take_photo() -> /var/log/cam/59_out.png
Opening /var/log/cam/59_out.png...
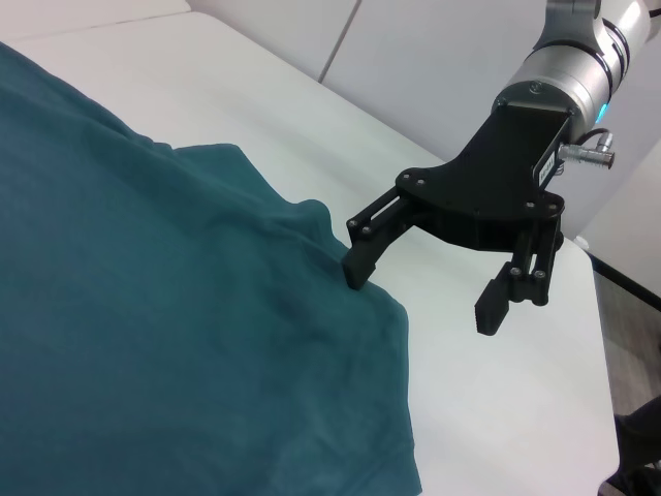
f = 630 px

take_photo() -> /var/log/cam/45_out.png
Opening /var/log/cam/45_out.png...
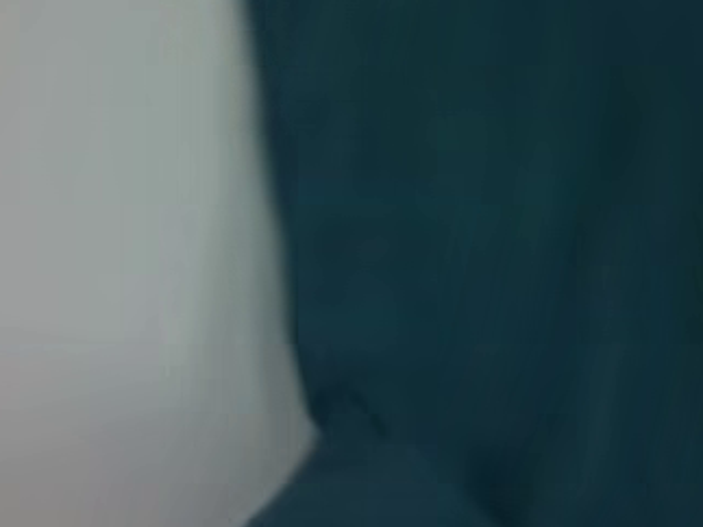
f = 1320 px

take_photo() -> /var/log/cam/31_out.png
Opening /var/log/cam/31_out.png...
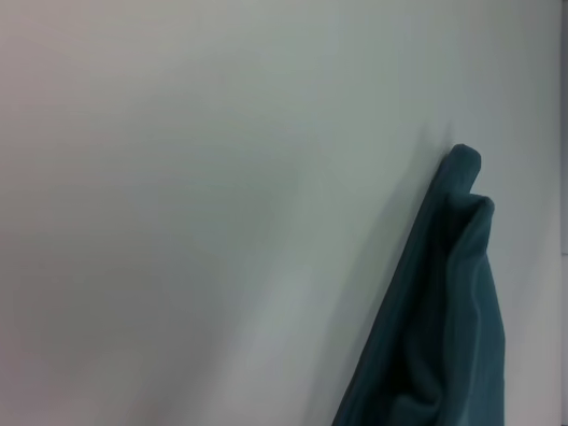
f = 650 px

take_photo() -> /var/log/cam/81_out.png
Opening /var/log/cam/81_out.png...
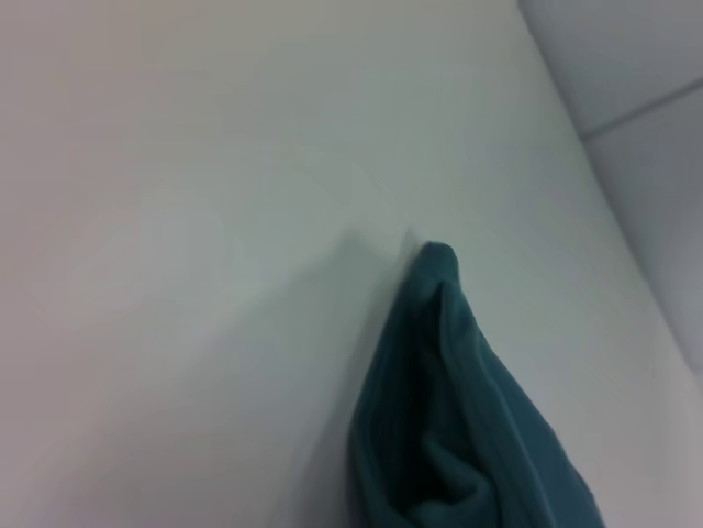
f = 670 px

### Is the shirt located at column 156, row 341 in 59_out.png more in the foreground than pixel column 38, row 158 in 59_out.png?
Yes

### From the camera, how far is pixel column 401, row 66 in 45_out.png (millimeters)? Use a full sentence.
Pixel column 401, row 66 in 45_out.png sits 327 millimetres from the camera.

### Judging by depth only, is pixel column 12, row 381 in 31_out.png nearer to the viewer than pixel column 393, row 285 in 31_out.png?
Yes

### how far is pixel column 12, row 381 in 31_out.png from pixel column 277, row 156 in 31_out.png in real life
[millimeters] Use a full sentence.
A string stretched from pixel column 277, row 156 in 31_out.png to pixel column 12, row 381 in 31_out.png would measure 95 millimetres.

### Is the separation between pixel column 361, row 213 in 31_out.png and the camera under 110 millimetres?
No

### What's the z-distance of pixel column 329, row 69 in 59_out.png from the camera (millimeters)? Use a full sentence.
The estimated depth of pixel column 329, row 69 in 59_out.png from the camera is 821 millimetres.

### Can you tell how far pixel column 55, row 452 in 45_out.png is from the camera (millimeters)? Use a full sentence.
Along the camera's viewing axis, pixel column 55, row 452 in 45_out.png is 272 millimetres out.

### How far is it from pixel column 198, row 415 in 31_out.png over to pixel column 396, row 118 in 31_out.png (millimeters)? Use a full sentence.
Pixel column 396, row 118 in 31_out.png lies at a distance from pixel column 198, row 415 in 31_out.png of about 164 millimetres.

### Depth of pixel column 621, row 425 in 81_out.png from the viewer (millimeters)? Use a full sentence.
Measured from the camera, pixel column 621, row 425 in 81_out.png is 524 millimetres away.

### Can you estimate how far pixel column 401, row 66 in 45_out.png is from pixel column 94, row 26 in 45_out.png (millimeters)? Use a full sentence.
Pixel column 401, row 66 in 45_out.png lies at a distance from pixel column 94, row 26 in 45_out.png of about 74 millimetres.

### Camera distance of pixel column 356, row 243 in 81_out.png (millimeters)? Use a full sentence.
The camera depth at pixel column 356, row 243 in 81_out.png is 288 millimetres.

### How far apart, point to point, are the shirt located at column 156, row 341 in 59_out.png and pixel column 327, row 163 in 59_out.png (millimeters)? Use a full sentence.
The 3D distance between the shirt located at column 156, row 341 in 59_out.png and pixel column 327, row 163 in 59_out.png comes to 332 millimetres.

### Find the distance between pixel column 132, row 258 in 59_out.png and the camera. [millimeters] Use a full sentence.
Pixel column 132, row 258 in 59_out.png is at a depth of 386 millimetres.

